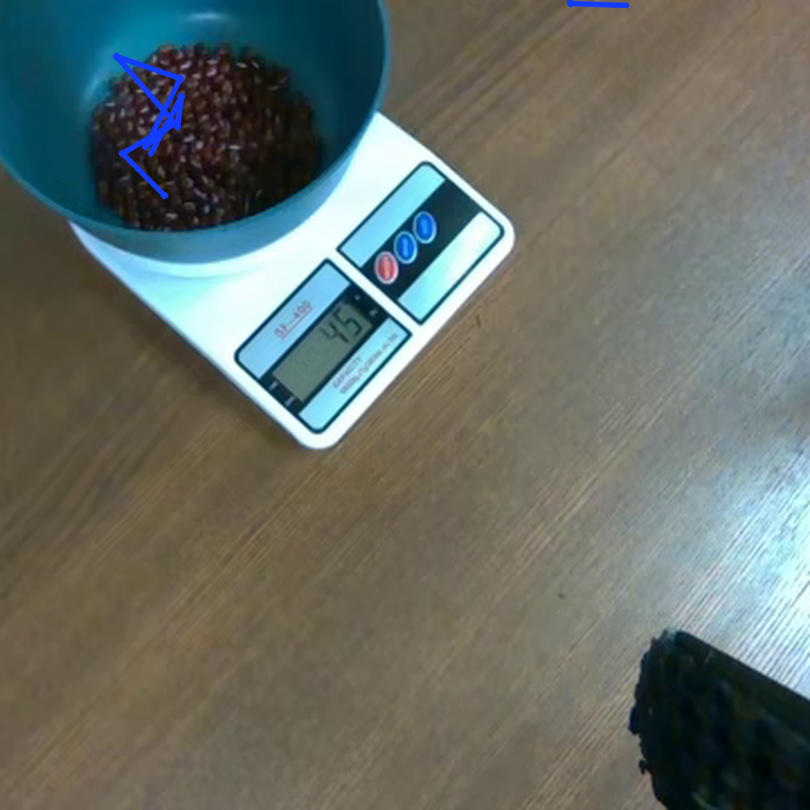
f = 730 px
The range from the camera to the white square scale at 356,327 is 13.8 in.
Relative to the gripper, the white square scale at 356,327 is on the right.
